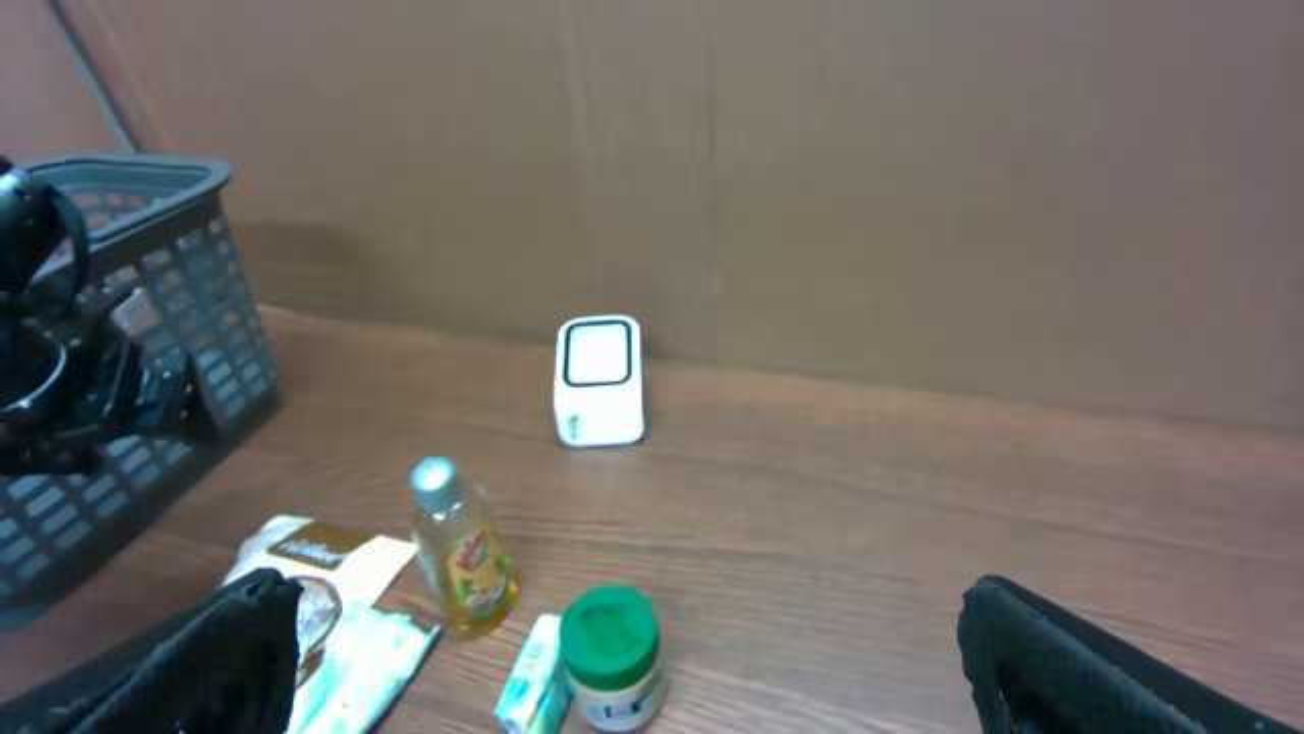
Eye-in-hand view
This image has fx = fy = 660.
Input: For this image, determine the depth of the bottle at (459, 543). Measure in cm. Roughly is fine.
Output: About 47 cm from the camera.
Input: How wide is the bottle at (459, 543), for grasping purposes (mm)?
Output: Just about 56 mm.
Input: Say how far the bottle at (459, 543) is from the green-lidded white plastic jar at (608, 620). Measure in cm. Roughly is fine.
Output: approx 12 cm
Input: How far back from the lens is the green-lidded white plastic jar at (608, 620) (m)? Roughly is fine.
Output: Maybe 0.44 m.
